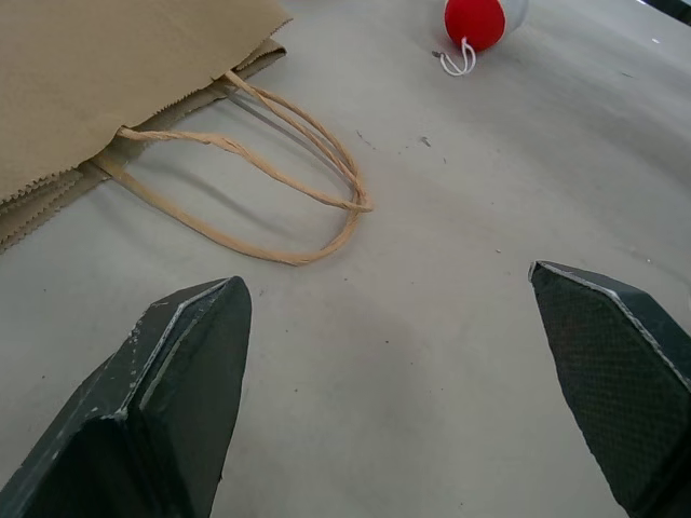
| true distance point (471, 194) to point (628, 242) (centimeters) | 9 |
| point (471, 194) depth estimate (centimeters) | 21 |
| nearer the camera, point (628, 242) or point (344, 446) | point (344, 446) |
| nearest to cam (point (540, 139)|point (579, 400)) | point (579, 400) |
